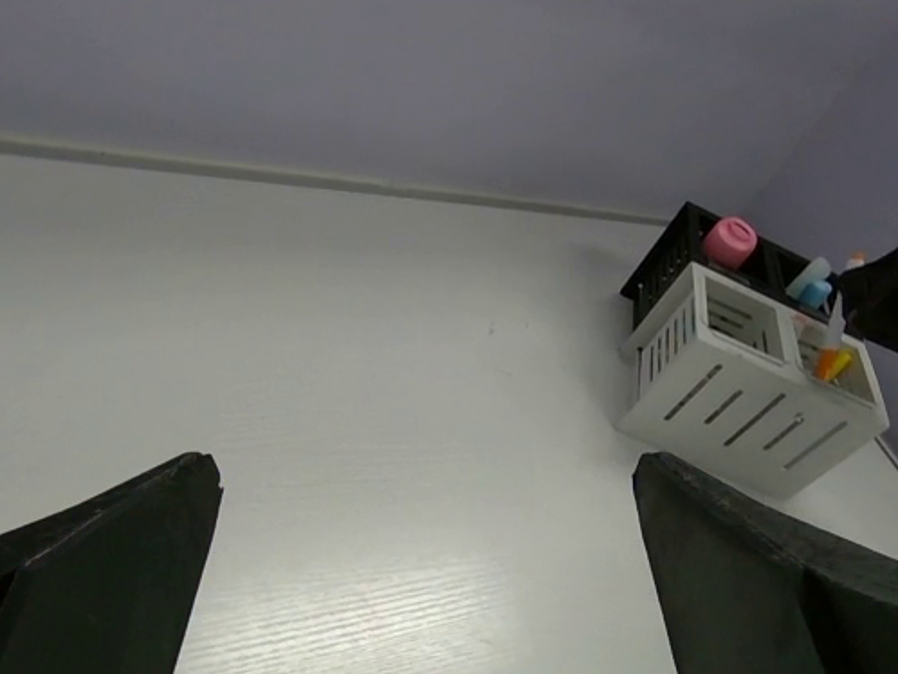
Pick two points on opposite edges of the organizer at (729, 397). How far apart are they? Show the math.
Real size ≈ 22.4 cm
Opposite edges: (633, 333), (867, 440)
Size in the image = √((867 − 633)² + (440 − 333)²) = 257 px
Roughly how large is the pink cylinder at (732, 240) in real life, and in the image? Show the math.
Real size ≈ 4.4 cm
Opposite edges: (713, 260), (747, 226)
Size in the image = √((747 − 713)² + (260 − 226)²) = 48 px
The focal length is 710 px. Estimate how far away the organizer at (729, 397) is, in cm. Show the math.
Depth = focal length × real size ÷ size in the image = 710 × 22.4 ÷ 257 = 61.9 cm
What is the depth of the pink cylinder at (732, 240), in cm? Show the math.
Depth = focal length × real size ÷ size in the image = 710 × 4.4 ÷ 48 = 65.1 cm
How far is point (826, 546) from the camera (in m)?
0.091
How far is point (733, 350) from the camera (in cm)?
56.4
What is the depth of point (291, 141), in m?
0.713
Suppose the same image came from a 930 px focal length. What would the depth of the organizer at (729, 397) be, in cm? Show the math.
Depth = focal length × real size ÷ size in the image = 930 × 22.4 ÷ 257 = 81.1 cm
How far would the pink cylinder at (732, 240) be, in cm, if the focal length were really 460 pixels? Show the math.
Depth = focal length × real size ÷ size in the image = 460 × 4.4 ÷ 48 = 42.2 cm
